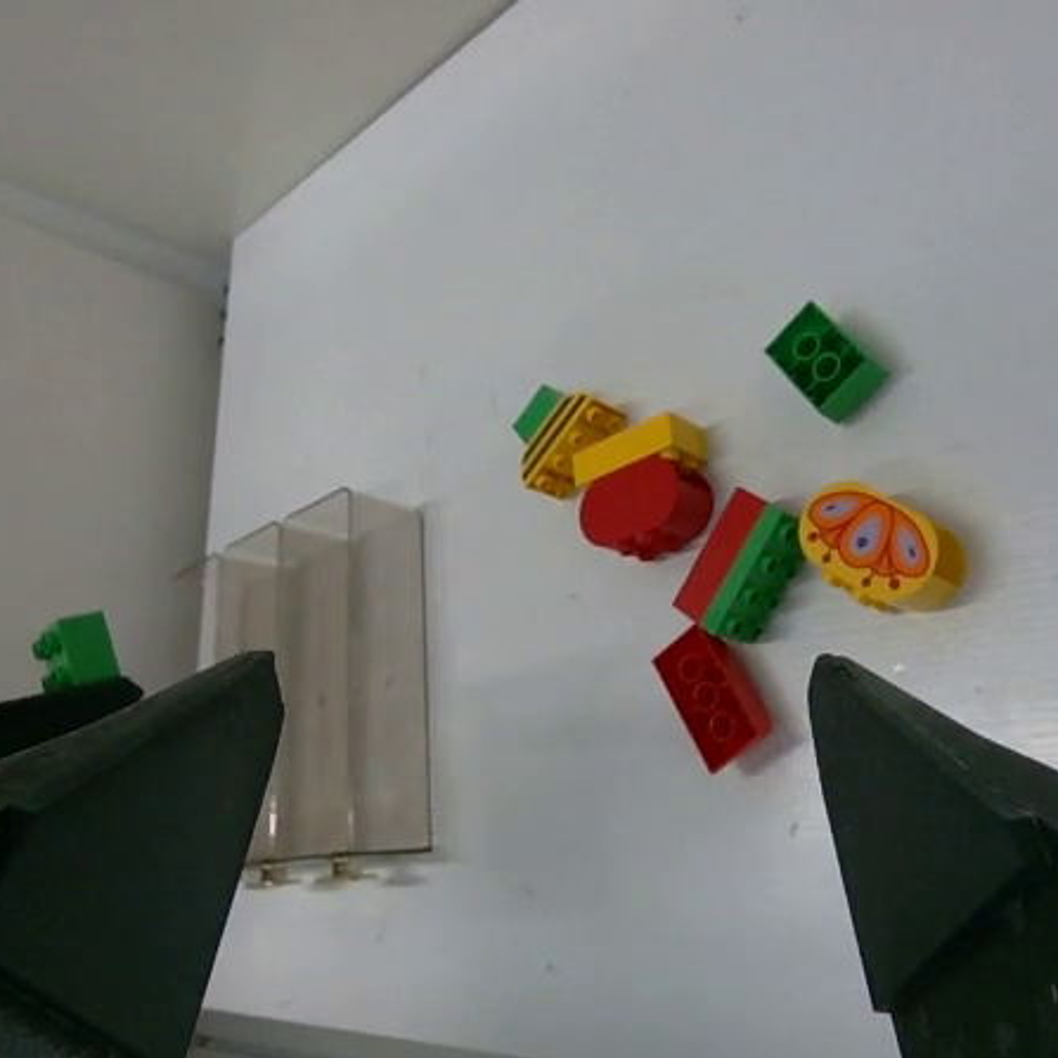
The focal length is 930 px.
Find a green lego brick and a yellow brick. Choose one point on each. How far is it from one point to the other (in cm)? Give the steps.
Green lego brick: at (822, 360), depth ≈ 41.9 cm
Yellow brick: at (668, 436), depth ≈ 45.6 cm
Offset across the image ≈ 7.2 cm
Depth offset = 45.6 − 41.9 = 3.7 cm
Straight-line distance = √(offset across the image² + depth offset²) = √(7.2² + 3.7²) = 8.1 cm
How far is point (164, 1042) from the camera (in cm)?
11.0
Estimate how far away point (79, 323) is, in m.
0.852
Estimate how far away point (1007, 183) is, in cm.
39.7
